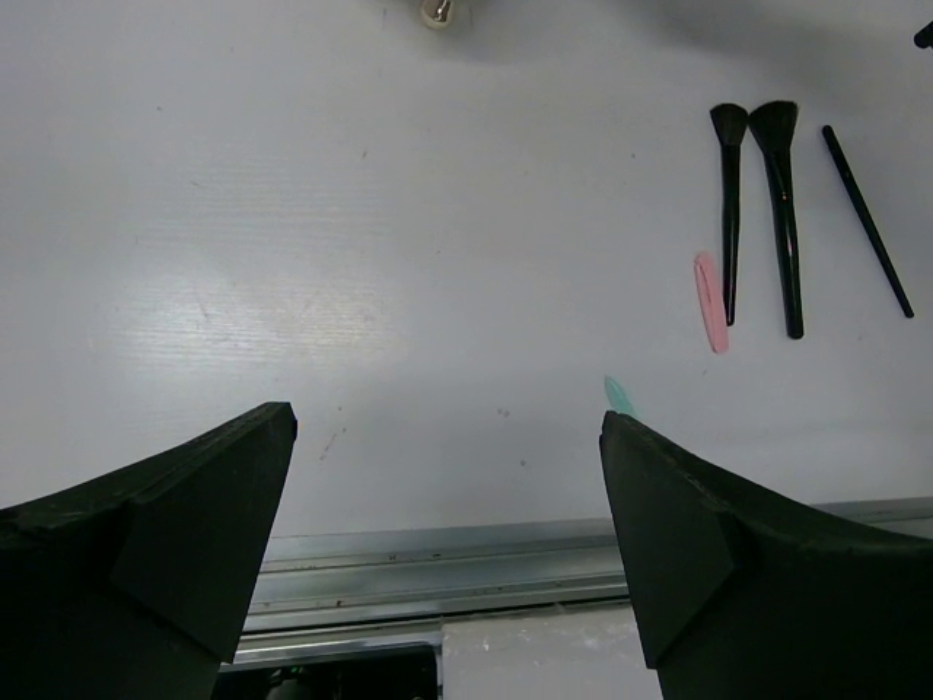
Question: Am I, at my fingertips, closer than 9 inches to the teal stick at <620, 395>?
Answer: No

Question: What is the distance between the camera and the pink stick at <710, 302> in inches?
Answer: 17.6 inches

Question: State the lateral offset of the brushes with respect to the gripper tips. [inches]
Answer: Right: 8.3 inches

Question: teleop check: sideways distance from claw to the pink stick at <710, 302> in inches?
Answer: Right: 7.7 inches

